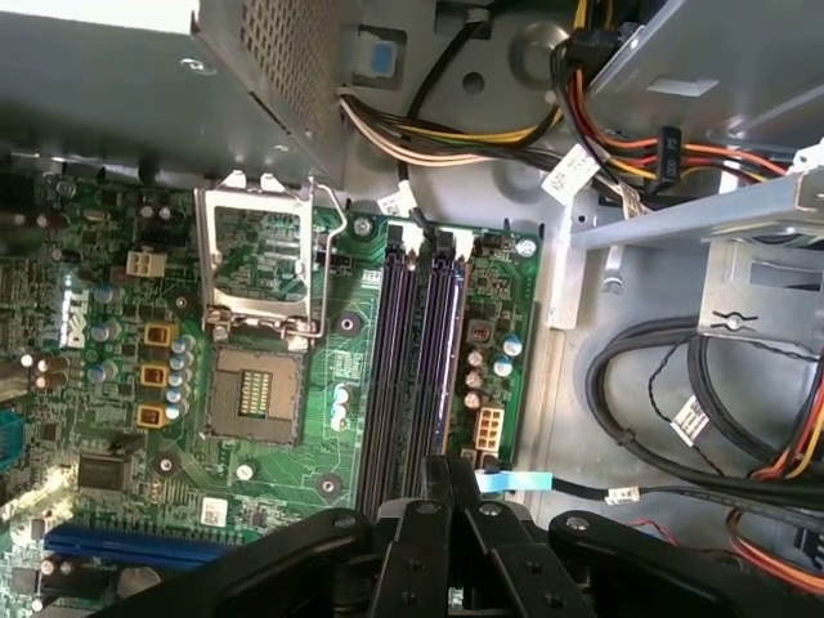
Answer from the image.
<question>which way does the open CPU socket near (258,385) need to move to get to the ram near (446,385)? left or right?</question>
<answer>right</answer>
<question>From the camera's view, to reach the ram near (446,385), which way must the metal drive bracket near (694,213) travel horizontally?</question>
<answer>left</answer>
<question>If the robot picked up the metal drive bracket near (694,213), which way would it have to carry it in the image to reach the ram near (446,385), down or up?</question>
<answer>down</answer>
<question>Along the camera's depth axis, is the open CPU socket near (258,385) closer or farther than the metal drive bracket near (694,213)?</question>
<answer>farther</answer>
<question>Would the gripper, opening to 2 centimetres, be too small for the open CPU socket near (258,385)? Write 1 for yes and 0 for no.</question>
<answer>1</answer>
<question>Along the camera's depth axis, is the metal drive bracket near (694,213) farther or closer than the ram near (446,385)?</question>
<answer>closer</answer>
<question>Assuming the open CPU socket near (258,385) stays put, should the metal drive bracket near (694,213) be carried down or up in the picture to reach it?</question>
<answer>down</answer>
